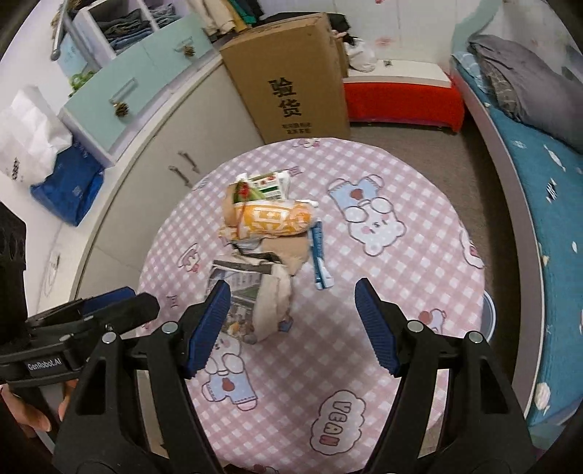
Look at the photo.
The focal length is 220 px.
Between the blue-and-white strip at (319, 255) and the green-and-white carton at (272, 184), the more distant from the lens is the green-and-white carton.
Between the spot at (111, 275) and the spot at (478, 297), the more distant from the lens is the spot at (111, 275).
Between the spot at (357, 124) and the spot at (101, 183), the more distant from the lens is the spot at (357, 124).
Between the spot at (352, 339) and the spot at (344, 116), the more distant from the lens is the spot at (344, 116).
The camera's distance to the spot at (139, 72) comes out to 52 centimetres.
Straight-line distance, the green-and-white carton at (272, 184) to the spot at (344, 116): 95 centimetres.
